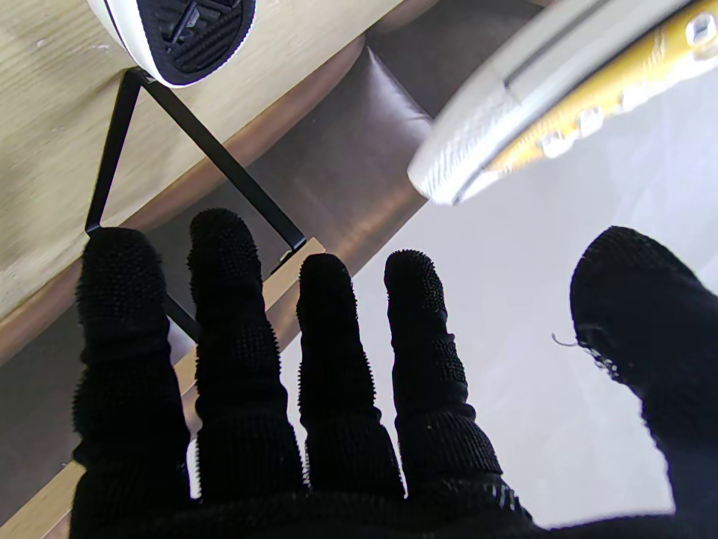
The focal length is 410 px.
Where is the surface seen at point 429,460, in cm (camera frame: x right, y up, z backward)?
(1.7, -4.5, -9.9)

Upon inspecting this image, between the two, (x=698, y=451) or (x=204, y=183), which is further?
(x=204, y=183)

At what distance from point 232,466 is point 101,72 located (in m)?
0.24

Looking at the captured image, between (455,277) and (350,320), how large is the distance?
16.68 inches

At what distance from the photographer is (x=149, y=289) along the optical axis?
94 millimetres

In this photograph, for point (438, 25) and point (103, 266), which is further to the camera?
point (438, 25)

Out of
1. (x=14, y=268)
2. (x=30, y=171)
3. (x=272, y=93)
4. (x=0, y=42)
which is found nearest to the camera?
(x=0, y=42)

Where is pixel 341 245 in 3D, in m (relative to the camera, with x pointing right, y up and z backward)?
(-0.022, 0.029, -0.500)

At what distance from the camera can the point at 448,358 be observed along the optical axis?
0.391ft

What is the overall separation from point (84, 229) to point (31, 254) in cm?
5.0

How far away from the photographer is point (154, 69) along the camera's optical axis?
0.16 metres

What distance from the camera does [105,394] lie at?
8.7cm

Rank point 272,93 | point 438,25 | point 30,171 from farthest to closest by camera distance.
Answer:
point 438,25
point 272,93
point 30,171

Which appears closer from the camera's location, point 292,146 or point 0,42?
point 0,42

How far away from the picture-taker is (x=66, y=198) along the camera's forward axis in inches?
11.75

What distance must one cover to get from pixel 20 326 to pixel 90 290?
0.41 meters

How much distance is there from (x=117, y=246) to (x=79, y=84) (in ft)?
0.62

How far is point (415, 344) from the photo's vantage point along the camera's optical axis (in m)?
0.12

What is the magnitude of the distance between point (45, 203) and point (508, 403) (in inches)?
20.96

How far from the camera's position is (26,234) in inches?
11.46

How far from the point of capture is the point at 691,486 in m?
0.07

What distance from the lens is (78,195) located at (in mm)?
306

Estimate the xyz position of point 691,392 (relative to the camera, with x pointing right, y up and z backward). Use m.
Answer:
(0.050, -0.019, -0.066)
